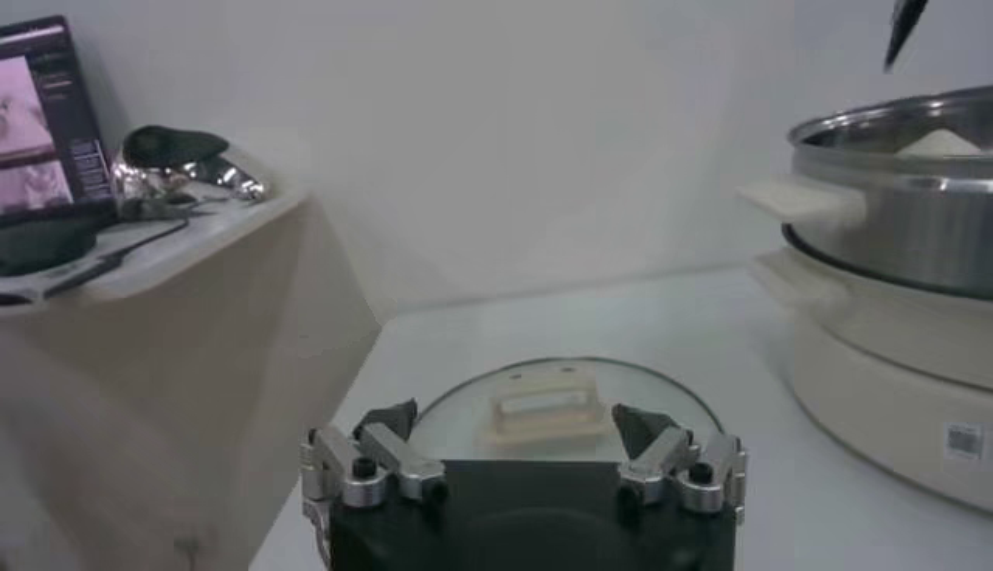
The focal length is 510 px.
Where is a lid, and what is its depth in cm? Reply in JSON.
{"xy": [525, 413], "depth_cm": 41.6}
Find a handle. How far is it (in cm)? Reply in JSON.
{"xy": [798, 199], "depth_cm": 32.4}
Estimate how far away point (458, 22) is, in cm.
61.5
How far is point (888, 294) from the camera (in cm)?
30.4
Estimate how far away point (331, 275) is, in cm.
75.1
